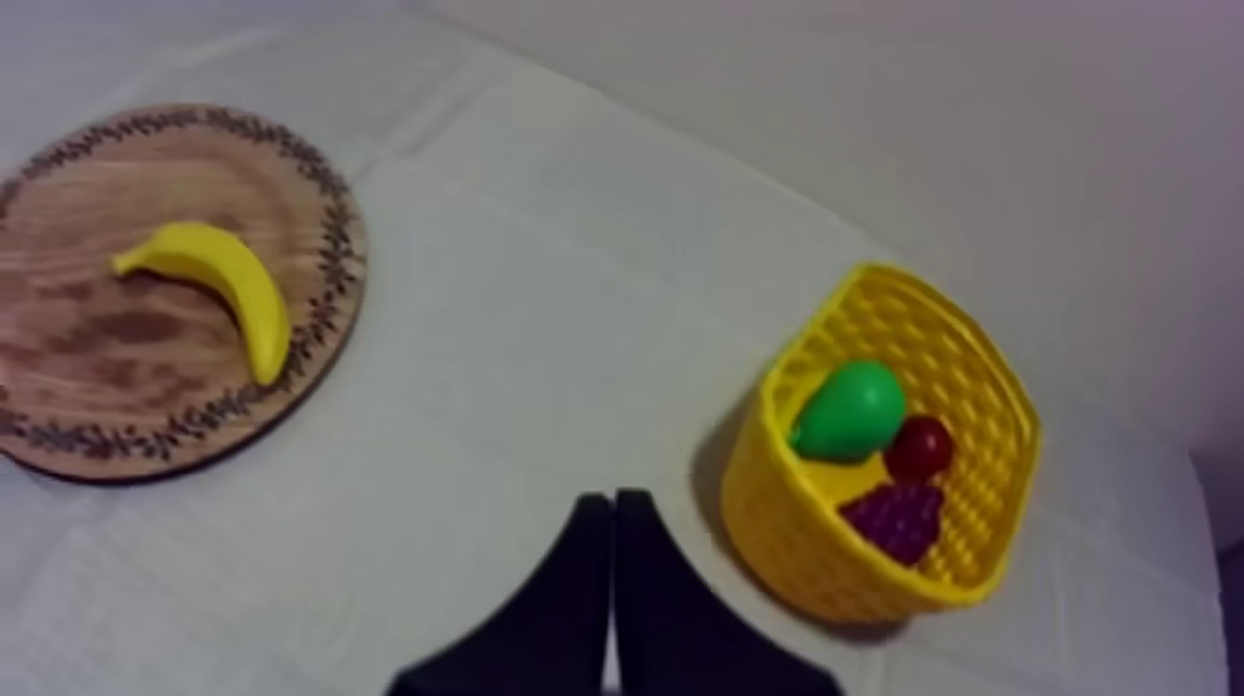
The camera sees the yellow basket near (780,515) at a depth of 35.9 centimeters.
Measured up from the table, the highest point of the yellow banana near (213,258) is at 3.5 centimeters.
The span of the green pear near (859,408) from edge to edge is 7.8 centimeters.
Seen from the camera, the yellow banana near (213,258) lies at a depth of 36.0 centimeters.
